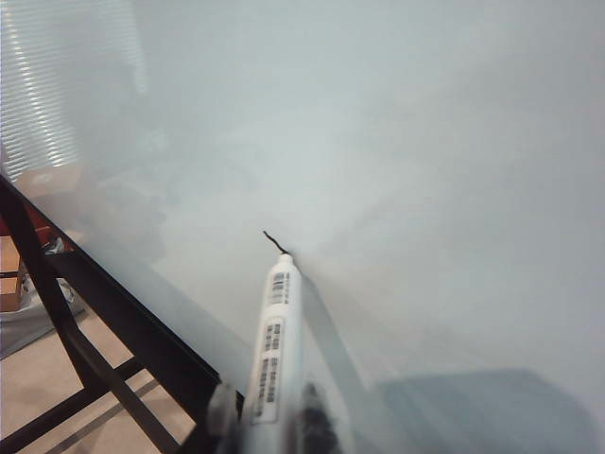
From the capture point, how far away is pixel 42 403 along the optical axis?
1.927 metres

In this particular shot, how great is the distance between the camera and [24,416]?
1868 millimetres

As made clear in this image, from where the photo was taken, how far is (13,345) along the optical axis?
2327 millimetres

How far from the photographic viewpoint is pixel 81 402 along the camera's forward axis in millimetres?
1810

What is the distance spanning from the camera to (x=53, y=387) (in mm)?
2004

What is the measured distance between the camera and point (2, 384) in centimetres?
202.0
